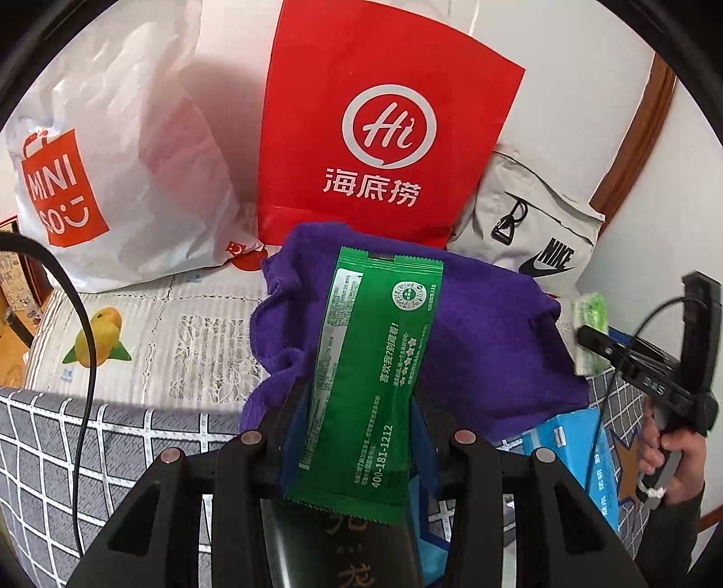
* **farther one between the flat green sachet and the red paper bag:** the red paper bag
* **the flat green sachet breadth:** 3.9 centimeters
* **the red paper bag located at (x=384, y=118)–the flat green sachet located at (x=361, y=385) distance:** 22.0 centimeters
